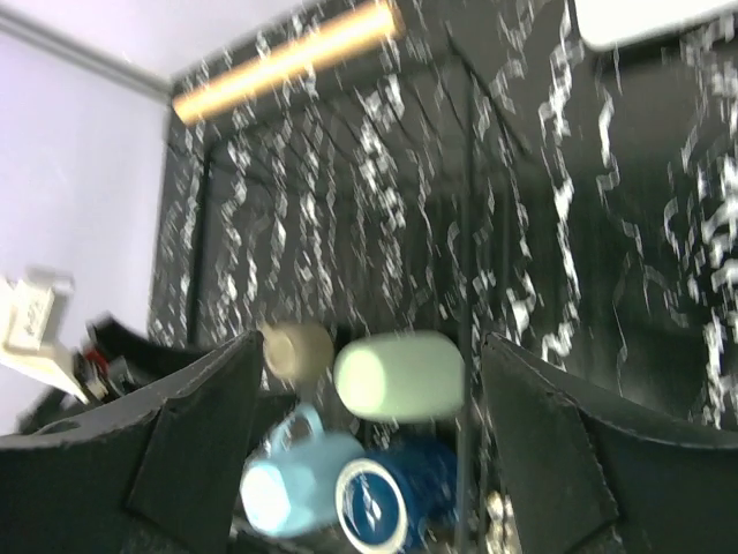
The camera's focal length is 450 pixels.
Taken left-right from the claw, the dish rack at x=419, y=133 is located 2 inches right.
The estimated depth of the beige handled mug at x=298, y=349 from the camera is 19 inches.
The arm's lateral step to align the jaws with the light blue mug at x=288, y=485 is 3 inches left.
The forward offset of the dish rack from the gripper's fingertips along the gripper's axis is 15 inches.
